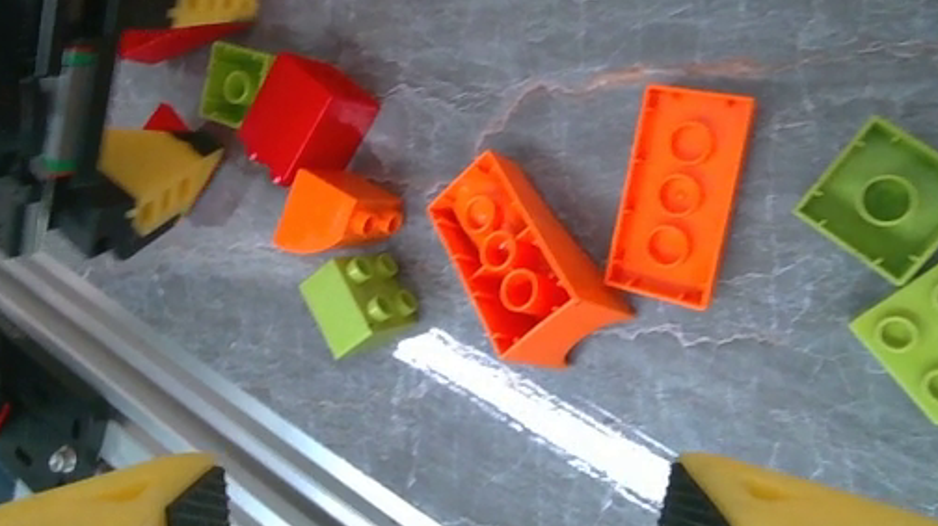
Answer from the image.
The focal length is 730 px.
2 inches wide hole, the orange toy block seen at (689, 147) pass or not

yes

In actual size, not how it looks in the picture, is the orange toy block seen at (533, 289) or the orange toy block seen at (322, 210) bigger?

the orange toy block seen at (533, 289)

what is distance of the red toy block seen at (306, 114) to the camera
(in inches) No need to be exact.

10 inches

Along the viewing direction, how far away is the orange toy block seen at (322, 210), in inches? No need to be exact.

10 inches

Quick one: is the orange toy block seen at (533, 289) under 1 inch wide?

no

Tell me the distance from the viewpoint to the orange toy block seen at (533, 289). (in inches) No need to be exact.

9 inches

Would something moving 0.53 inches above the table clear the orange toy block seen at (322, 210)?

no

